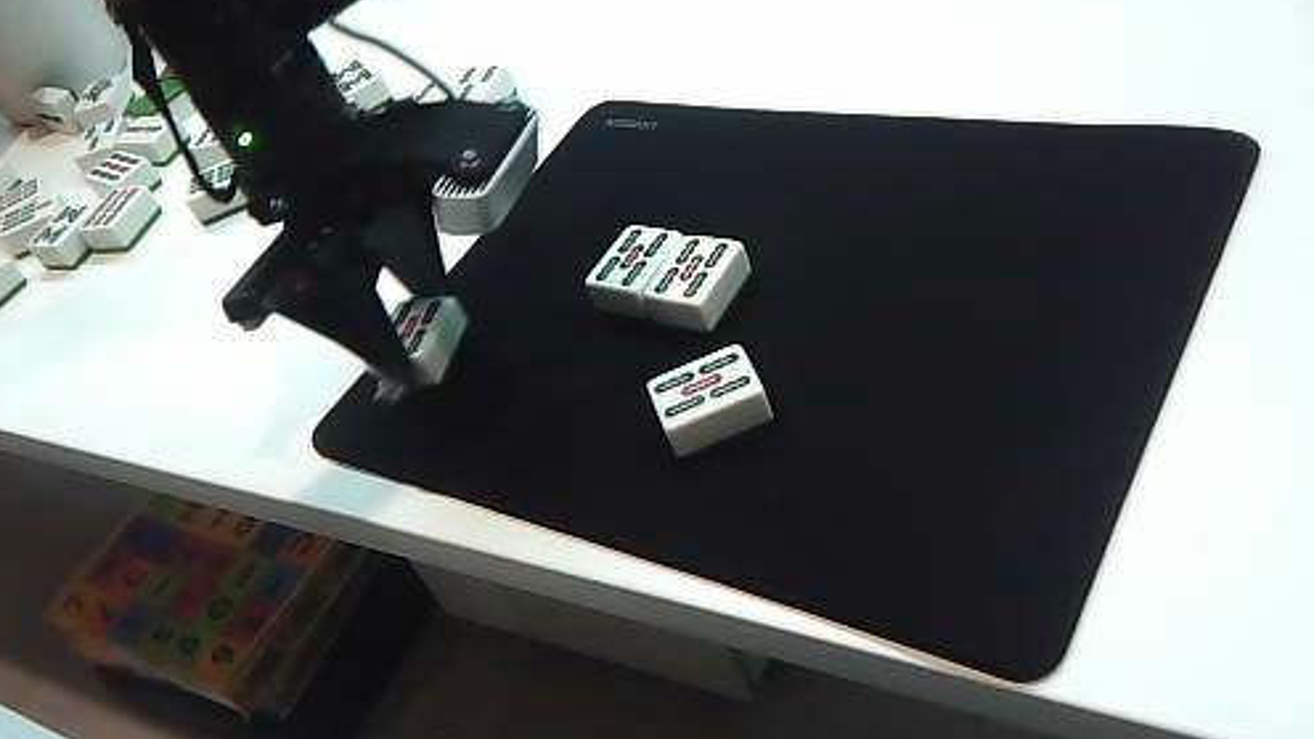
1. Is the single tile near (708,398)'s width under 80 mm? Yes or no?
yes
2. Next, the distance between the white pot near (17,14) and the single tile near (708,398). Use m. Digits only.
0.766
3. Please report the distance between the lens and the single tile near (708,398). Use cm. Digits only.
49.4
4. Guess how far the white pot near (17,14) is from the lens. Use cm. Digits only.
98.1
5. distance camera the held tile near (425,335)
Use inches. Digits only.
22.6
